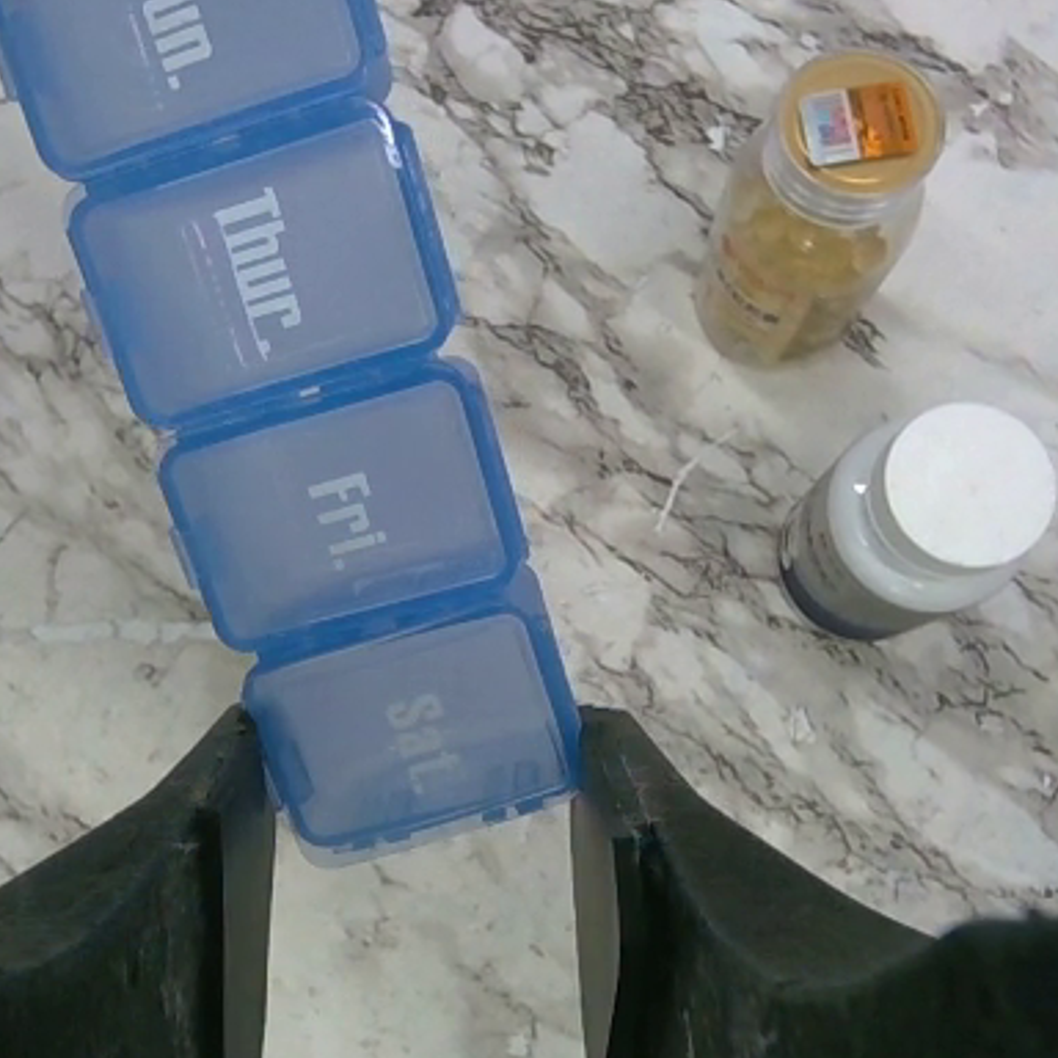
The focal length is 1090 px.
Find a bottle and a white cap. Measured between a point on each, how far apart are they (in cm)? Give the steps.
Bottle: at (816, 219), depth ≈ 25.9 cm
White cap: at (968, 478), depth ≈ 24.2 cm
Offset in the image plane ≈ 7.0 cm
Depth offset = 25.9 - 24.2 = 1.7 cm
Total distance = √(offset in the image plane² + depth offset²) = √(7.0² + 1.7²) = 7.2 cm
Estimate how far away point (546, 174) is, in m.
0.353
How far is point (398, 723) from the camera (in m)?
0.131
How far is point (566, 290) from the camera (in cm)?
34.6
